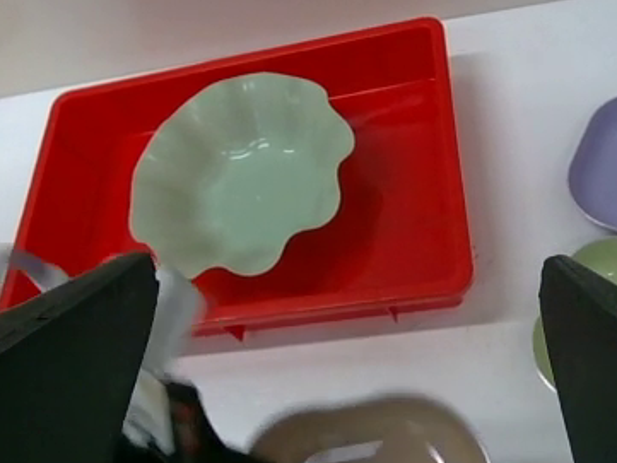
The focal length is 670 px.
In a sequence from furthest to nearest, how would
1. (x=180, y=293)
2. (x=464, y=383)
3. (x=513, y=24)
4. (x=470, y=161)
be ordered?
(x=513, y=24) → (x=470, y=161) → (x=464, y=383) → (x=180, y=293)

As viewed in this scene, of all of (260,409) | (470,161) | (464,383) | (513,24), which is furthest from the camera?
(513,24)

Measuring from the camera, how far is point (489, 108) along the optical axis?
0.659 meters

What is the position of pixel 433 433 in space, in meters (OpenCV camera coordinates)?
(0.071, 0.113, 0.381)

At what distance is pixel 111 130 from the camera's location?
31.00 inches

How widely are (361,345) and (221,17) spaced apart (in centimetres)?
40.3

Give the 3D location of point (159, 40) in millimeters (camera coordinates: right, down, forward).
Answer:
(-174, -226, 792)

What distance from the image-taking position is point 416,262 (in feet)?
1.992

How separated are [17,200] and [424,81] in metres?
0.490

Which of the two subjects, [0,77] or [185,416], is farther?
[0,77]

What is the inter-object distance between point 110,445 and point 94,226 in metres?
0.648

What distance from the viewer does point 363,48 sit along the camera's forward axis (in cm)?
66.3

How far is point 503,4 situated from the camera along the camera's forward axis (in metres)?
0.703

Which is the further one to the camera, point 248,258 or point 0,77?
point 0,77

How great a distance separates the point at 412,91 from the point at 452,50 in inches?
2.69

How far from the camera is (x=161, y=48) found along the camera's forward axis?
80.5 cm

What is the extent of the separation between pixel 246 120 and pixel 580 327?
1.992 feet

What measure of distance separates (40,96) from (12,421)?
87.1 centimetres

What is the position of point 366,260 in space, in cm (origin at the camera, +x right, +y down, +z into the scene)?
(5.5, 2.6, 62.6)

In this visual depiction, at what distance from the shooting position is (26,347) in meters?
0.100

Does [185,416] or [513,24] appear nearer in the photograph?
[185,416]

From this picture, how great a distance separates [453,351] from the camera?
56.4 cm

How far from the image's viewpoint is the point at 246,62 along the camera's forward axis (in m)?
0.689
